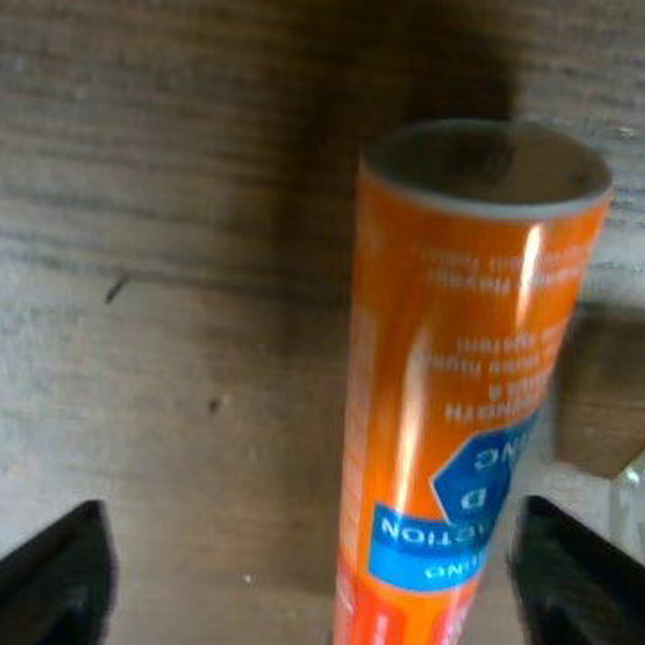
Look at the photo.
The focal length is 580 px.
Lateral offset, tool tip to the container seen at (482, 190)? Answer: Right: 17 mm.
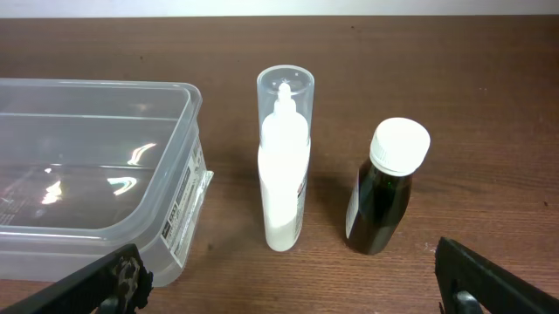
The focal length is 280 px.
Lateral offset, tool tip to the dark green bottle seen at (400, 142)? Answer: Right: 67 mm.
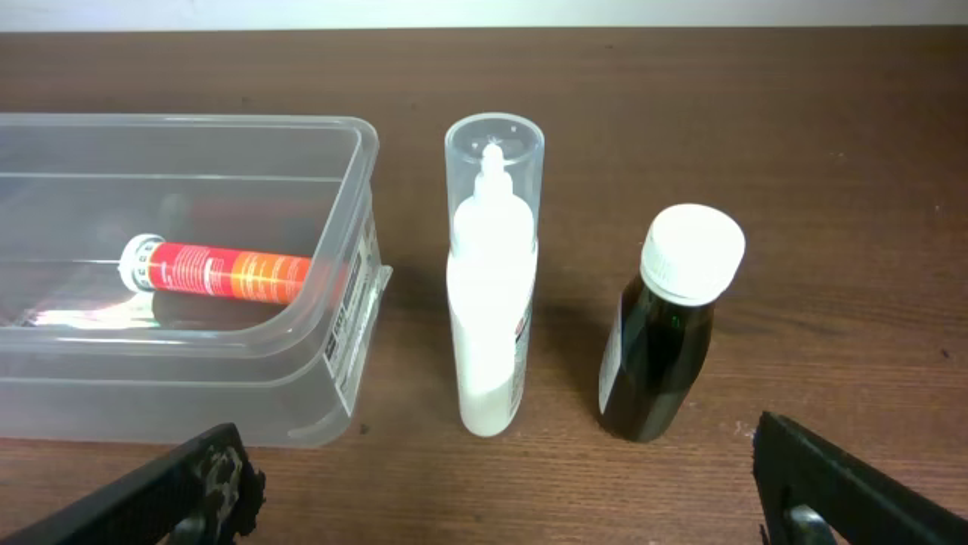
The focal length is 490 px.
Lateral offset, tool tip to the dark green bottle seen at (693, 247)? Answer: Right: 67 mm.
